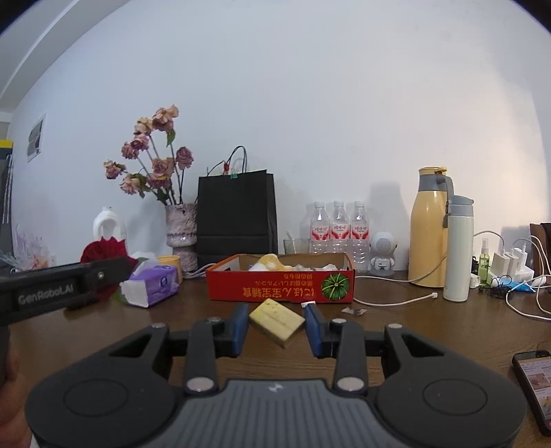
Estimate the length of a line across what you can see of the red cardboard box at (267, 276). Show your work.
Actual span ≈ 32.5 cm
Edges: (206, 276), (354, 278)
Span in the image = √((354 − 206)² + (278 − 276)²) = 148 px
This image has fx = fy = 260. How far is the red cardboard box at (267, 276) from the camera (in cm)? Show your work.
Distance = focal length × actual span / span in the image = 260 × 32.5 / 148 = 57.1 cm
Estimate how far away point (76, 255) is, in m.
1.201
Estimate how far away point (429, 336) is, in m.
0.344
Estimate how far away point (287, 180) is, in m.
0.850
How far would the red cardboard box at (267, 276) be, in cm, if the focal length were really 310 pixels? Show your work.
Distance = focal length × actual span / span in the image = 310 × 32.5 / 148 = 68.1 cm
